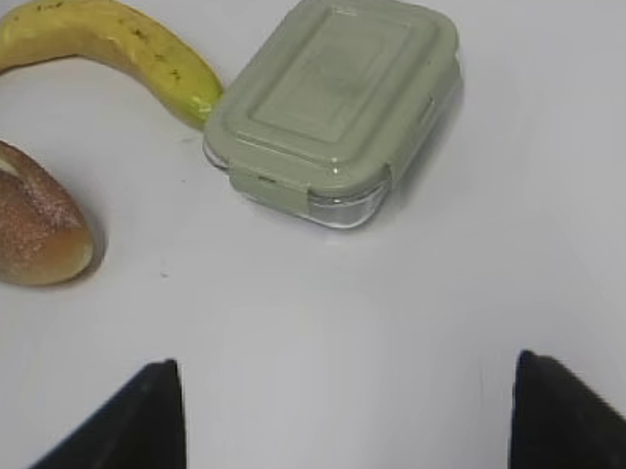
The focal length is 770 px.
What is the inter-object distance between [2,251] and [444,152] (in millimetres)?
241

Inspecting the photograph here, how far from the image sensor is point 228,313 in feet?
1.315

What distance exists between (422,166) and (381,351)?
120 millimetres

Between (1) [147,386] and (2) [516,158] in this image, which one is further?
(2) [516,158]

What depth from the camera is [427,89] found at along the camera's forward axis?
1.313 ft

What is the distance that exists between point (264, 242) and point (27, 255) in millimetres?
119

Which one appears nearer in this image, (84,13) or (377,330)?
(377,330)

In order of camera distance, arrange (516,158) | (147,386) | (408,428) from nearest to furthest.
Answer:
(147,386) → (408,428) → (516,158)

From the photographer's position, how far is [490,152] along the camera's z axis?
442mm

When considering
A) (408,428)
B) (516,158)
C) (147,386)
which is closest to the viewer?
(147,386)

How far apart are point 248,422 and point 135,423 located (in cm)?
27.5

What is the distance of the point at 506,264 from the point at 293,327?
0.376ft

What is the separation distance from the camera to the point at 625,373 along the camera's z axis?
0.353 meters

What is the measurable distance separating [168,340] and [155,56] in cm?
17.8

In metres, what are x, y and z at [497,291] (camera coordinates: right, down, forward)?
(0.093, 0.029, 0.388)

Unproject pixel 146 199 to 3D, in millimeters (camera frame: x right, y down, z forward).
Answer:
(-96, -20, 454)

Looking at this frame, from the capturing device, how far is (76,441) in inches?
3.70

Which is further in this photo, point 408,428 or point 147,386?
point 408,428

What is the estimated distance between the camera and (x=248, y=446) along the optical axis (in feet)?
1.172

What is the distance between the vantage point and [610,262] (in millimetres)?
389

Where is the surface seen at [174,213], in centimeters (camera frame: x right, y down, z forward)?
(-7.8, -1.2, 44.5)

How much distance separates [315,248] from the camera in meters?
0.418

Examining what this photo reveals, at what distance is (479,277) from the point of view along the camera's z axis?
39.4 centimetres
